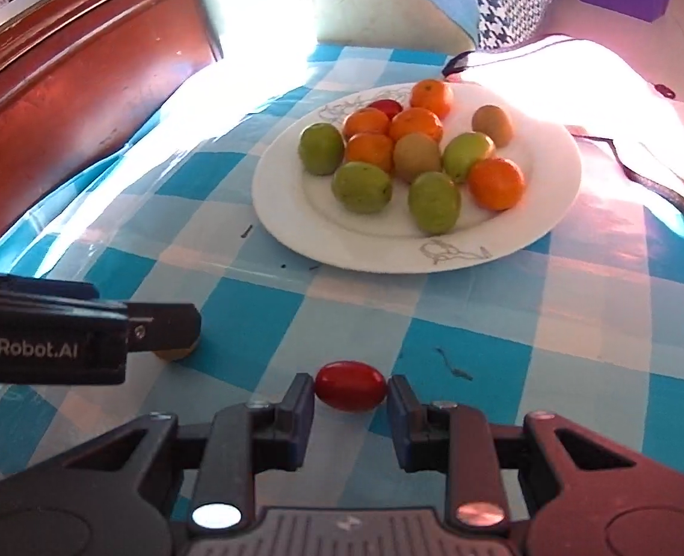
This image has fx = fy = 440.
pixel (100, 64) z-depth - 0.364 m
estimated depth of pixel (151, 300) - 0.250 m
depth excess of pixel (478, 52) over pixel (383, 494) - 0.213 m
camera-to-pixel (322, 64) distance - 0.427 m
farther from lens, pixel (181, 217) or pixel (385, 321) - Pixel (181, 217)
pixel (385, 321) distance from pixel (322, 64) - 0.331 m
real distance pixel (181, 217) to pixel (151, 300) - 0.072 m
